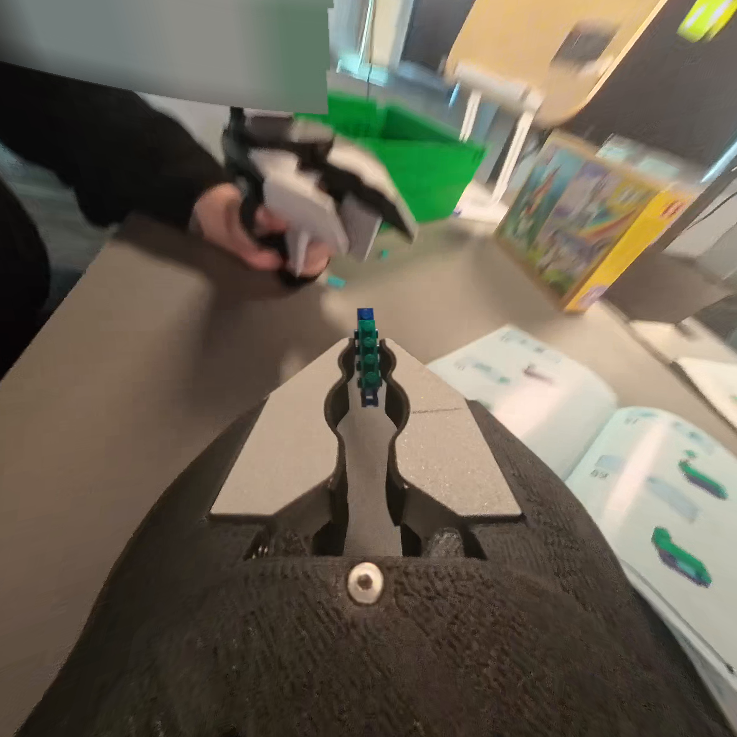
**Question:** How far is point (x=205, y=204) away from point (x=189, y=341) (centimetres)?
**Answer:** approximately 14.8 centimetres

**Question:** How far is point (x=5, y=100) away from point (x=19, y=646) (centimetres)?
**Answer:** approximately 36.8 centimetres

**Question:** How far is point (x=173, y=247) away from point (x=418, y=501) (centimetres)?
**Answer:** approximately 32.3 centimetres

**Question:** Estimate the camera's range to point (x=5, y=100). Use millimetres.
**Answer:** approximately 240 millimetres

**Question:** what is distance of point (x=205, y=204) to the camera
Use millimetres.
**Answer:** approximately 282 millimetres

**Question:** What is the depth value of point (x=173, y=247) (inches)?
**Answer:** approximately 11.3 inches

